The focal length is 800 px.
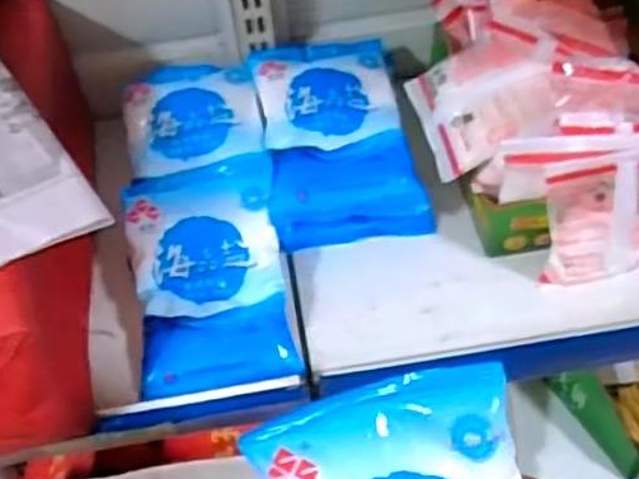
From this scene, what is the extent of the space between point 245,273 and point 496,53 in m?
0.245

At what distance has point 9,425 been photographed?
474mm

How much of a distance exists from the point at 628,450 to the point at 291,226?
486 millimetres

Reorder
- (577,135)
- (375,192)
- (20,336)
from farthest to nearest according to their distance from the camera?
1. (375,192)
2. (577,135)
3. (20,336)

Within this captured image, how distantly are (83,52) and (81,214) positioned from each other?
0.253 meters

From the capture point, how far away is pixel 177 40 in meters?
0.678

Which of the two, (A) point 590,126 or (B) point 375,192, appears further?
(B) point 375,192

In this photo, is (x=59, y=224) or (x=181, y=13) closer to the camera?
(x=59, y=224)

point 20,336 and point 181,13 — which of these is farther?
point 181,13

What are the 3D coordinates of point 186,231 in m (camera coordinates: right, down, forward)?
(-0.096, -0.006, 0.579)

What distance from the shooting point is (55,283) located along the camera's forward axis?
528mm

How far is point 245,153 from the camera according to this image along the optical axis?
0.612m

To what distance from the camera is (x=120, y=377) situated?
570mm

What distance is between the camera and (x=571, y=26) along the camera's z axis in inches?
21.68

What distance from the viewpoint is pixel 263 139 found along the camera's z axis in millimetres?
622

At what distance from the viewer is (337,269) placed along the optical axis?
2.040 ft

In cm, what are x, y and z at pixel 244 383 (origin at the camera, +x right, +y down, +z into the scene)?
(-5.3, 10.1, 56.3)

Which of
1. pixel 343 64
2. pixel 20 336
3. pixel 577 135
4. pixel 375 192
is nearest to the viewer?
pixel 20 336

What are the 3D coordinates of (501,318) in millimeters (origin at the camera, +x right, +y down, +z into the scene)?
(131, 57, 576)

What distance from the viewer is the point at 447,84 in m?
0.604

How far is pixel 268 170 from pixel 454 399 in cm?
30.5

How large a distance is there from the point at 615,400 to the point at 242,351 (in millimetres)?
468
